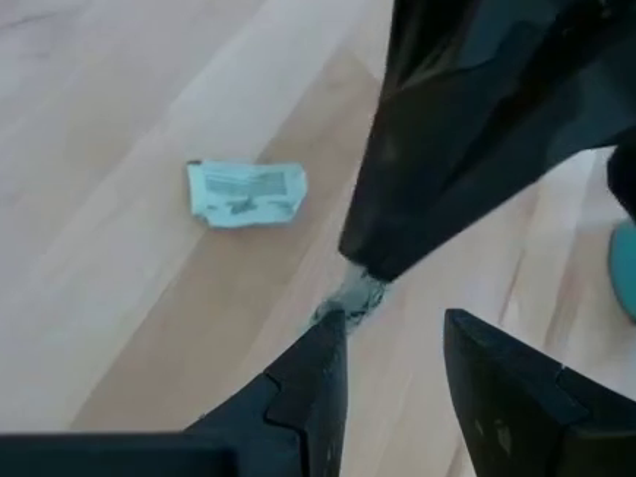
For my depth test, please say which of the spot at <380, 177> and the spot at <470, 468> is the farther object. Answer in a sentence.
The spot at <470, 468> is further.
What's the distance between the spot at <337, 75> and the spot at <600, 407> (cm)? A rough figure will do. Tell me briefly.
Roughly 25 cm in a straight line.
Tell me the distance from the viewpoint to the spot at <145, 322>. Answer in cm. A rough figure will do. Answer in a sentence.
The depth is 20 cm.
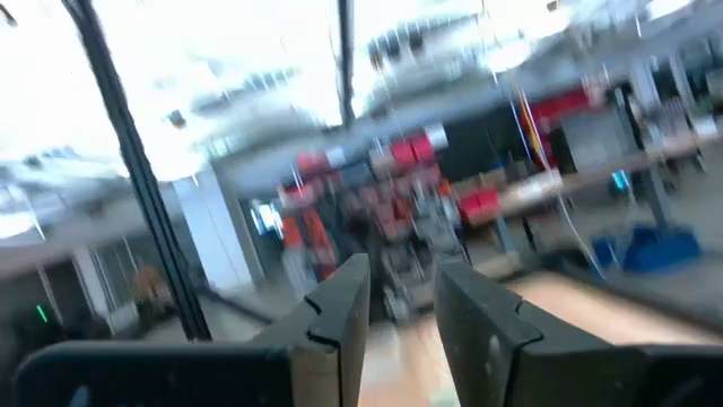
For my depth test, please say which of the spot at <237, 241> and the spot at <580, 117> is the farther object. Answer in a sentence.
The spot at <237, 241> is further.
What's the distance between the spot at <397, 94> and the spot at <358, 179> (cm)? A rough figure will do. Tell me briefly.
Roughly 243 cm in a straight line.
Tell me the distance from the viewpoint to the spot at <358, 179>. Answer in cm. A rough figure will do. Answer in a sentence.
The depth is 246 cm.
